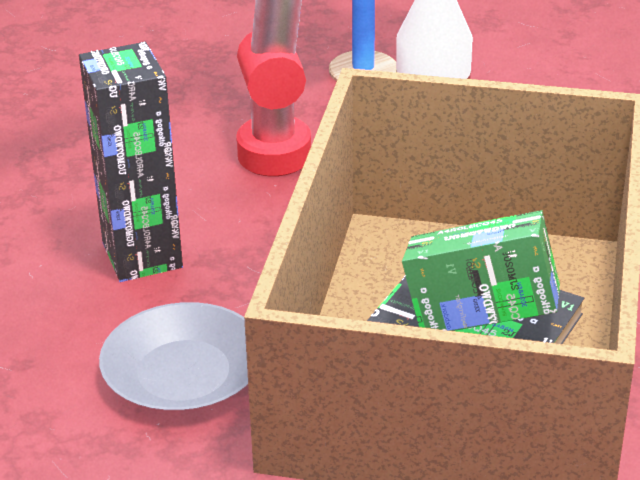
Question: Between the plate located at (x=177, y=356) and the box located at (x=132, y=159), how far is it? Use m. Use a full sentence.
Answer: The plate located at (x=177, y=356) lies at a distance from the box located at (x=132, y=159) of about 0.19 m.

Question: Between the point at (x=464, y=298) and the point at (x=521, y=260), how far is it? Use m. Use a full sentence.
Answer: The point at (x=464, y=298) lies at a distance from the point at (x=521, y=260) of about 0.06 m.

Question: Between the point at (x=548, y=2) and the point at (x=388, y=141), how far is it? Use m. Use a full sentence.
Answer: The point at (x=548, y=2) lies at a distance from the point at (x=388, y=141) of about 0.55 m.

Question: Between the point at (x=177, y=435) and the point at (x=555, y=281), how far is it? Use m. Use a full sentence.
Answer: The point at (x=177, y=435) lies at a distance from the point at (x=555, y=281) of about 0.36 m.

